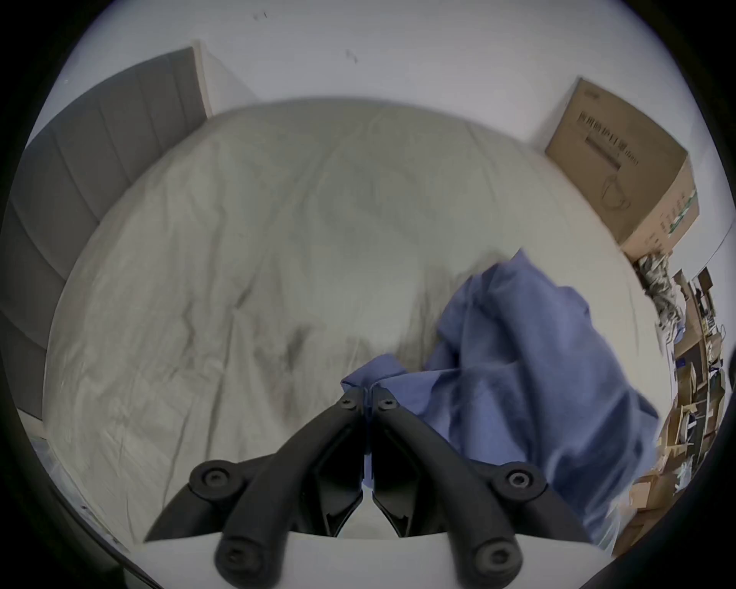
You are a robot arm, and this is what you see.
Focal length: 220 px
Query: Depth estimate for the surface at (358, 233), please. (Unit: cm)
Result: 22.1 cm.
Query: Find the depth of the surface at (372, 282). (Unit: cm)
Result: 19.5 cm.
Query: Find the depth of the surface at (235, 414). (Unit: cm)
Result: 12.8 cm.
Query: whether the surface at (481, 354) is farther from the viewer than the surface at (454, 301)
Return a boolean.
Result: False
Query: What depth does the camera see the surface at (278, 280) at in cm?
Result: 18.5 cm.
